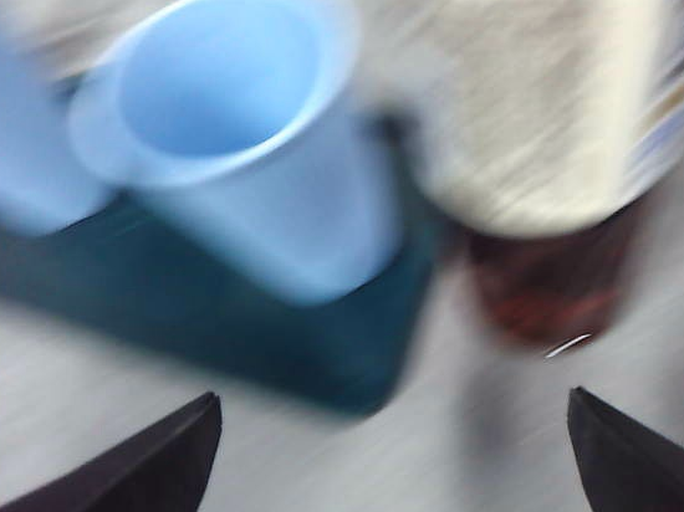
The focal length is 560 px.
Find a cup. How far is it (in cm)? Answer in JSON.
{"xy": [214, 113], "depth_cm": 22.0}
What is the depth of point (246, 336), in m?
0.25
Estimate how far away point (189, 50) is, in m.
0.20
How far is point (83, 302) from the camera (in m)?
0.28
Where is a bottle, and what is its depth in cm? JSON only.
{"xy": [554, 88], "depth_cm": 10.2}
